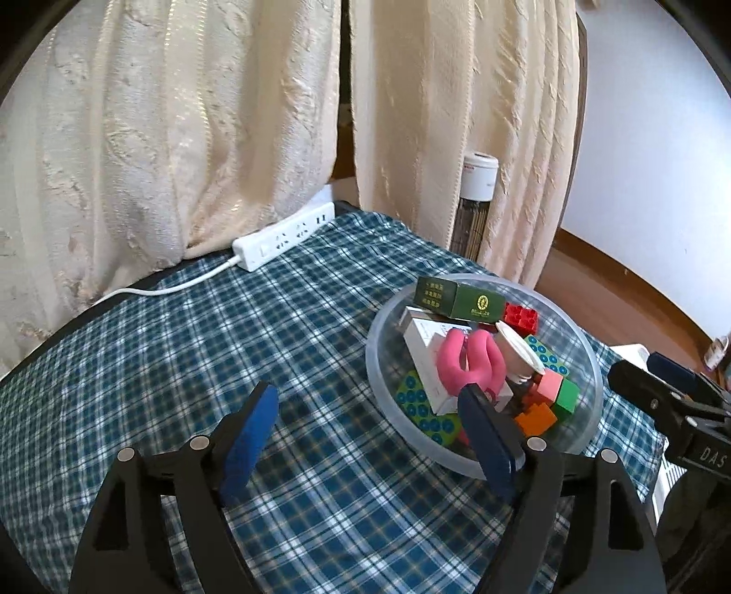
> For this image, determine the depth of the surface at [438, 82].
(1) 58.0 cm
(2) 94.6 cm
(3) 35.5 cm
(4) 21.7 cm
(3)
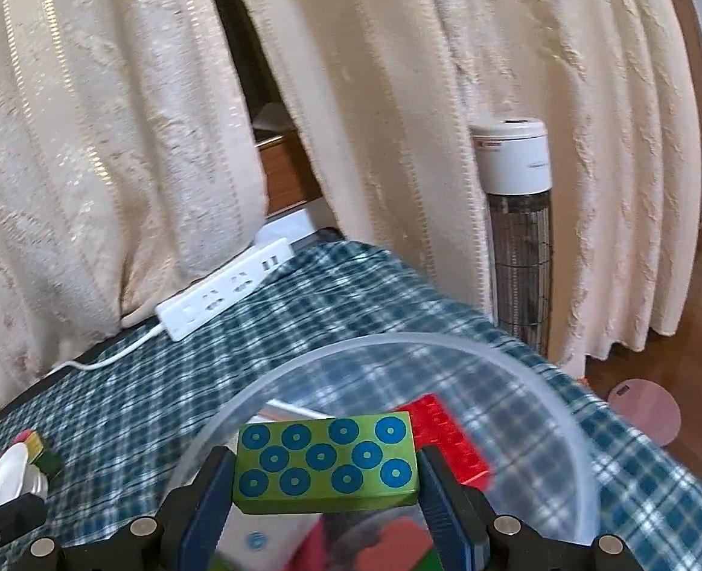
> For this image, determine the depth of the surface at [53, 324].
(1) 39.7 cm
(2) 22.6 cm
(1)
